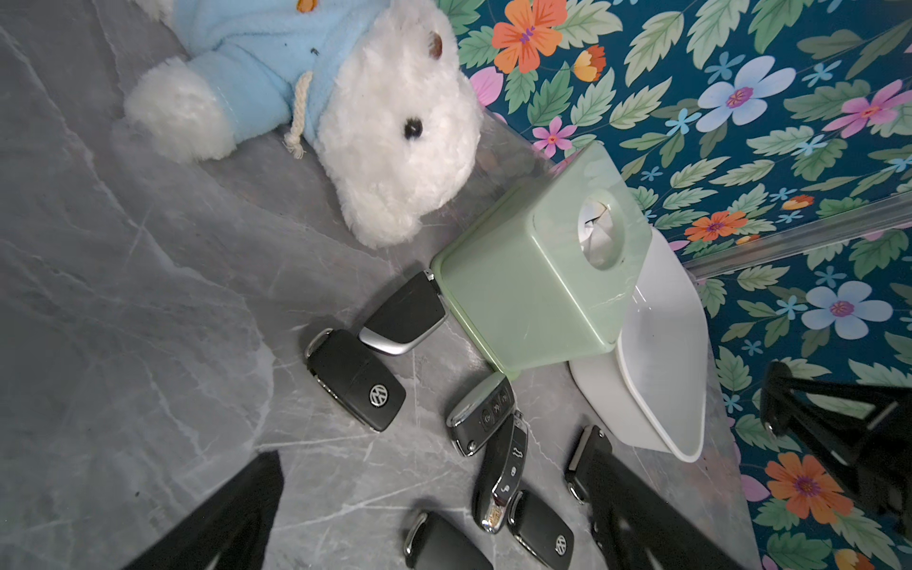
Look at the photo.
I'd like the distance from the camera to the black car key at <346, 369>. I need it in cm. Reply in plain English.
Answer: In this image, the depth of the black car key at <346, 369> is roughly 19.4 cm.
